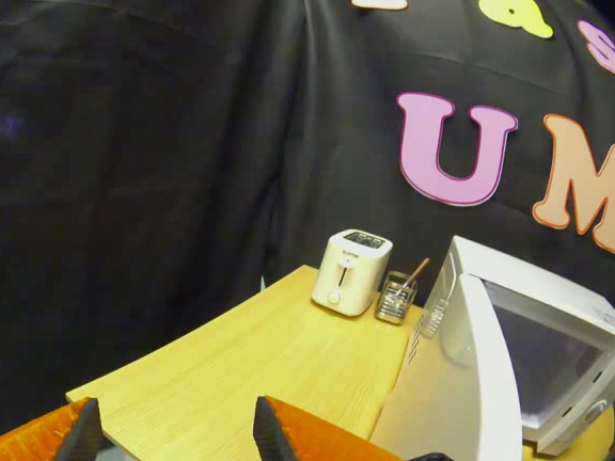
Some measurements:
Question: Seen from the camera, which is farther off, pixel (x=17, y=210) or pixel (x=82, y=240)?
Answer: Pixel (x=82, y=240).

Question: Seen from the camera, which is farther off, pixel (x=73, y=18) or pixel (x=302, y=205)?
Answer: Pixel (x=302, y=205).

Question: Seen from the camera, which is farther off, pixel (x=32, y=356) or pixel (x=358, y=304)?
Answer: Pixel (x=358, y=304).

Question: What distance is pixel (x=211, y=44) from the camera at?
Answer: 24.4 in.

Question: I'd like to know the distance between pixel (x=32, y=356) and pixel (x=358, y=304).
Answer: 25.3 in.

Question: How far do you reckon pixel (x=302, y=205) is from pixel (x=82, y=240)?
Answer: 25.8 in.

